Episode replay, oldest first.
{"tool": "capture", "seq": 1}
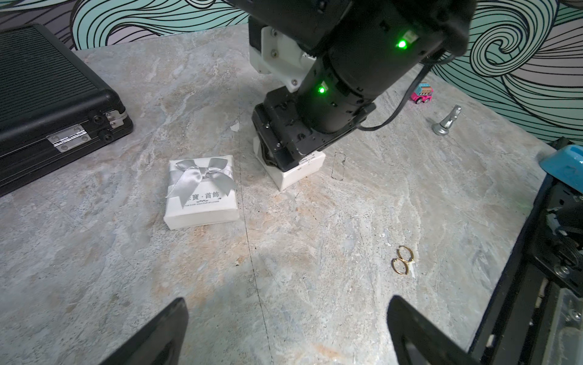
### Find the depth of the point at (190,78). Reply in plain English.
The range from the camera to the point at (190,78) is 39 centimetres.

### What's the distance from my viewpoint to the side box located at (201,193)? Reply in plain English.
Along the camera's viewing axis, the side box located at (201,193) is 22 centimetres out.

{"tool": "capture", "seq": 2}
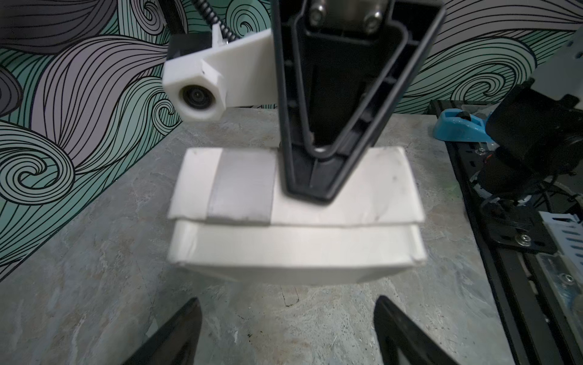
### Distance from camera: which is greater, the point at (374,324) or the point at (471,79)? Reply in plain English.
From the camera's viewpoint, the farther of the point at (374,324) and the point at (471,79) is the point at (471,79).

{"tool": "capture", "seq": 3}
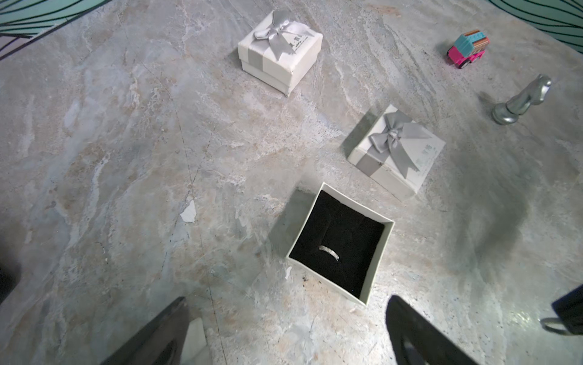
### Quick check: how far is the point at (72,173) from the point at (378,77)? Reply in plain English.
A string stretched from the point at (72,173) to the point at (378,77) would measure 38 centimetres.

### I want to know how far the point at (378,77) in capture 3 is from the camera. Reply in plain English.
In camera coordinates, the point at (378,77) in capture 3 has a depth of 28 centimetres.

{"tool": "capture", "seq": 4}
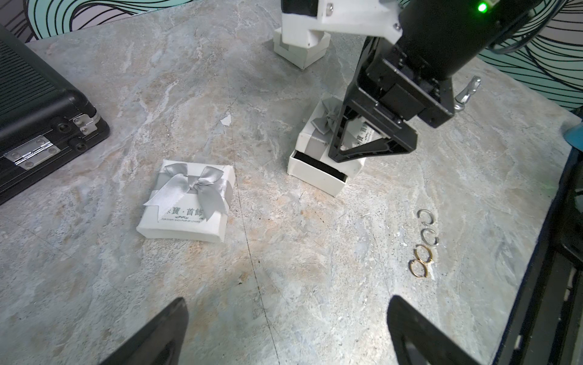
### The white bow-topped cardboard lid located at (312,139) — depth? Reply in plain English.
The distance from the camera to the white bow-topped cardboard lid located at (312,139) is 23 centimetres.

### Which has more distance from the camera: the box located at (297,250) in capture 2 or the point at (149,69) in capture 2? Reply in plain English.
Of the point at (149,69) in capture 2 and the box located at (297,250) in capture 2, the more distant from the viewpoint is the point at (149,69) in capture 2.

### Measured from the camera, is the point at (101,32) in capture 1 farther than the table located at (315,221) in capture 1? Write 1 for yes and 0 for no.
1

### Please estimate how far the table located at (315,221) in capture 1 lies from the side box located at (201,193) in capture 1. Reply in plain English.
The straight-line distance between the table located at (315,221) in capture 1 and the side box located at (201,193) in capture 1 is 14 centimetres.

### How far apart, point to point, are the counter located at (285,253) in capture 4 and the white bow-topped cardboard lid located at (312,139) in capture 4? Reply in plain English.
Taking depth into account, the counter located at (285,253) in capture 4 and the white bow-topped cardboard lid located at (312,139) in capture 4 are 12 centimetres apart.

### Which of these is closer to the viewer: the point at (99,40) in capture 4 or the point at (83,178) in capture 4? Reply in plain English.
From the camera's viewpoint, the closer of the point at (99,40) in capture 4 and the point at (83,178) in capture 4 is the point at (83,178) in capture 4.

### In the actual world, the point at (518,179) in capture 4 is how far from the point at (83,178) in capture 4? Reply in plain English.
Measured in 3D, the distance from the point at (518,179) in capture 4 to the point at (83,178) in capture 4 is 60 centimetres.

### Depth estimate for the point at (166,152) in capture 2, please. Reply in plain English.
The camera's distance to the point at (166,152) in capture 2 comes out to 55 centimetres.

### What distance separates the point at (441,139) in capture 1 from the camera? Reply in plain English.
From where the picture was taken, the point at (441,139) in capture 1 is about 41 centimetres away.

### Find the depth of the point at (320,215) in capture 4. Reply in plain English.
Measured from the camera, the point at (320,215) in capture 4 is 25 centimetres away.

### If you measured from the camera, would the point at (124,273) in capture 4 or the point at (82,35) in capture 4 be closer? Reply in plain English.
Between the point at (124,273) in capture 4 and the point at (82,35) in capture 4, the lens is nearest to the point at (124,273) in capture 4.

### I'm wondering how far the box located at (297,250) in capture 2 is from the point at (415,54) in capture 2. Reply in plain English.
In the real scene, the point at (415,54) in capture 2 and the box located at (297,250) in capture 2 are separated by 7 centimetres, point to point.

